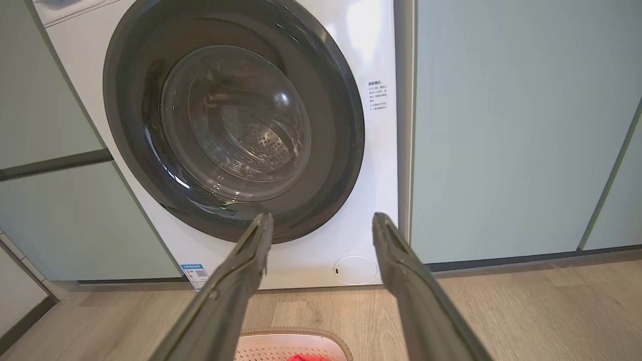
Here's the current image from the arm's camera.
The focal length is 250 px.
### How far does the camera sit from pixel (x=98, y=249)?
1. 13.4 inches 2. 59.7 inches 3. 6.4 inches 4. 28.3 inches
4

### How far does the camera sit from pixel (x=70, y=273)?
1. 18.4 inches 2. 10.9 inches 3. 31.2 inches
3

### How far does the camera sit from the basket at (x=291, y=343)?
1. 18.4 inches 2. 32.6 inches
1

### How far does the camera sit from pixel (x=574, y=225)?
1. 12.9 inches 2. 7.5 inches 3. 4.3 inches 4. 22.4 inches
4

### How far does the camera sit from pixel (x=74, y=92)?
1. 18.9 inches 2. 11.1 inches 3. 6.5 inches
1

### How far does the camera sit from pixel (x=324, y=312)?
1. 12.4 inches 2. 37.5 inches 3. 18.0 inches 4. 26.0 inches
4

